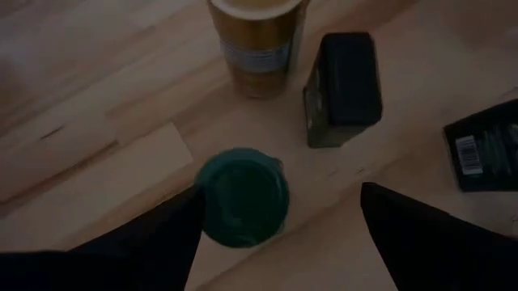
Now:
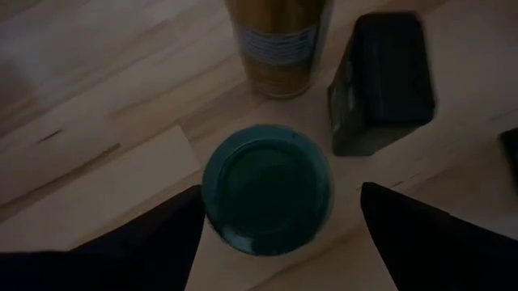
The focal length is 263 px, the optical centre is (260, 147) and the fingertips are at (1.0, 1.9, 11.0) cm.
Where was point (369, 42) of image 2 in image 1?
[332, 57]
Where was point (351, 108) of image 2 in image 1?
[320, 109]
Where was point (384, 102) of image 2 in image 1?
[343, 107]
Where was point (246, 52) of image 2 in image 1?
[231, 61]
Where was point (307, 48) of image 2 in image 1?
[282, 59]
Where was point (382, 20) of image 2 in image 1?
[342, 38]
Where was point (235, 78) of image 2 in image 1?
[221, 78]
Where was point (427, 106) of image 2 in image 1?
[377, 109]
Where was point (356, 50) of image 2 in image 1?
[322, 63]
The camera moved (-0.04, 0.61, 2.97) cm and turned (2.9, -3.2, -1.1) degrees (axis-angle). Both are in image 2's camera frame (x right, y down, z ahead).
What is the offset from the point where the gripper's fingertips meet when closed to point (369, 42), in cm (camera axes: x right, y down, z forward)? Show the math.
Same point in image 1: (332, 57)
Lens distortion: small
Corrected for the turn = (332, 57) rotated by (-2.9, 3.2, 1.1) degrees = (348, 72)
Shift in y = 72 − 42 = 30 px
Pixels from centre = 72 − 147 = -75 px
Depth = (focal length × move down − pixels from centre × move ahead) ÷ shift = (263 × 0.61 − (-75) × 2.97) ÷ 30 = (160.43 − (-222.75)) ÷ 30 = 383.18 ÷ 30 = 12.8 cm
Right of the camera = (x − centre x) × depth ÷ focal length = (369 − 260) × 12.8 ÷ 263 = 5.3 cm
Down from the camera = (y − centre y) × depth ÷ focal length = (42 − 147) × 12.8 ÷ 263 = -5.1 cm
From the fingertips = (right, down, depth) − fingertips = (5.3, -5.1, 12.8) − (1.0, 1.9, 11.0) = (4.3, -7.0, 1.8) cm
Between the fingers? no
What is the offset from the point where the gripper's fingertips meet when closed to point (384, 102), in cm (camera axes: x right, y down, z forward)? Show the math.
Same point in image 1: (343, 107)
Lens distortion: small
Corrected for the turn = (343, 107) rotated by (-2.9, 3.2, 1.1) degrees = (360, 122)
Shift in x = 360 − 384 = -24 px
Pixels from centre = 360 − 260 = 100 px
Depth = (focal length × move right − pixels from centre × move ahead) ÷ shift = (263 × (-0.04) − 100 × 2.97) ÷ (-24) = (-10.52 − 297) ÷ (-24) = -307.52 ÷ (-24) = 12.8 cm
Right of the camera = (x − centre x) × depth ÷ focal length = (384 − 260) × 12.8 ÷ 263 = 6.0 cm
Down from the camera = (y − centre y) × depth ÷ focal length = (102 − 147) × 12.8 ÷ 263 = -2.2 cm
From the fingertips = (right, down, depth) − fingertips = (6.0, -2.2, 12.8) − (1.0, 1.9, 11.0) = (5.0, -4.1, 1.8) cm
Between the fingers? no
